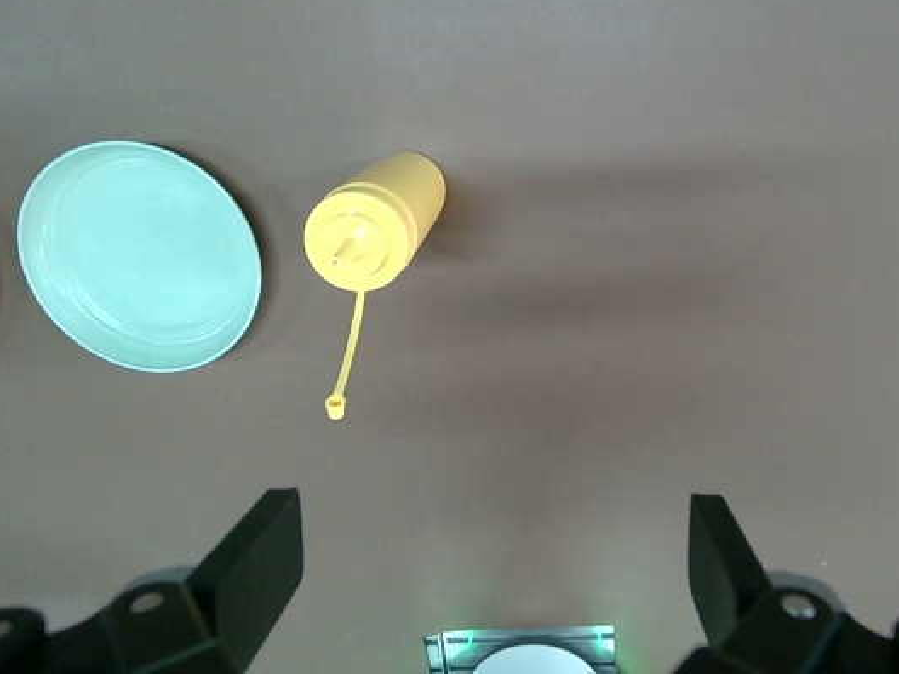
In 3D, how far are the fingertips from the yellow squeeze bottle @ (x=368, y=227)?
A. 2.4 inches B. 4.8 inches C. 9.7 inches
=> C
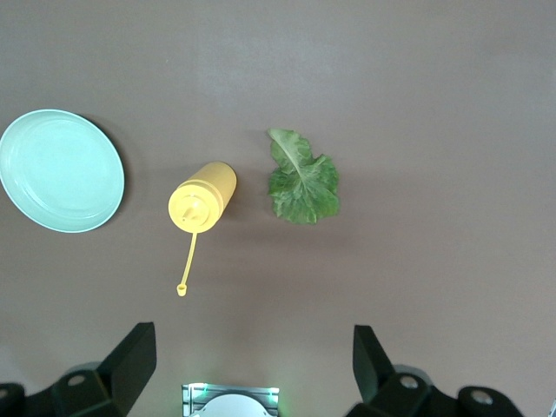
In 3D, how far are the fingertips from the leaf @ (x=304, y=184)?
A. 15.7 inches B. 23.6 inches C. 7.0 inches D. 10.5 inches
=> A
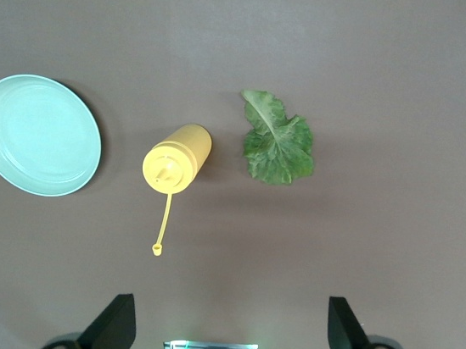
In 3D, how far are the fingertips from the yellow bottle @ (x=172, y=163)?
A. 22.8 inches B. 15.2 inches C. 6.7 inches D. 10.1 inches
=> D
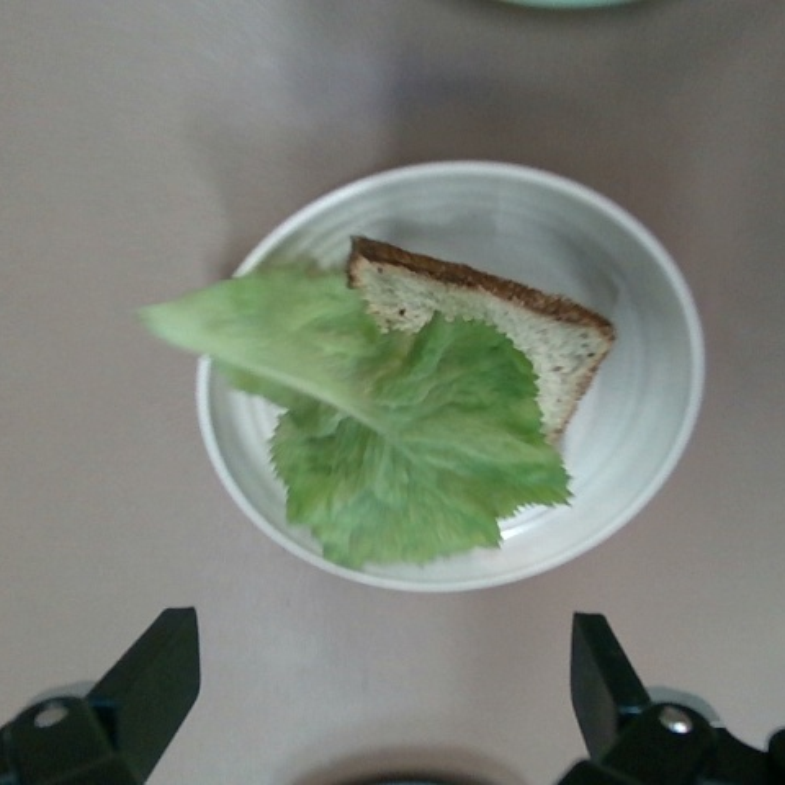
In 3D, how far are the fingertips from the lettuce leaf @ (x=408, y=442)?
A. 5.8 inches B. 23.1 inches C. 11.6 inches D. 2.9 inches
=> D
